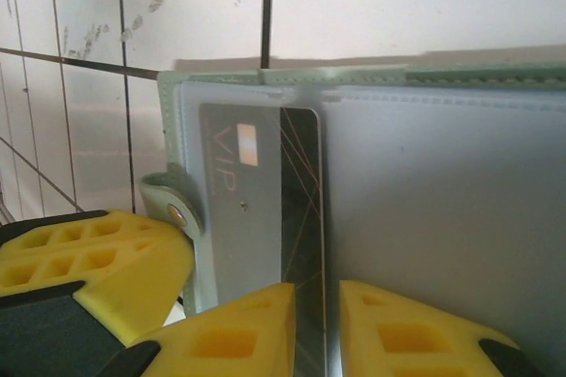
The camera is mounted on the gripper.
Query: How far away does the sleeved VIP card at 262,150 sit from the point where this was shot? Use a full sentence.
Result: The camera is separated from the sleeved VIP card at 262,150 by 10.7 centimeters.
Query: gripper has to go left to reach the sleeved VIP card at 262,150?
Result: yep
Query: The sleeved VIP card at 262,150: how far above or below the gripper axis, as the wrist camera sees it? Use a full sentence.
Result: In the wrist camera image, the vertical offset of the sleeved VIP card at 262,150 from the gripper's pointing line is 2.7 centimeters up.
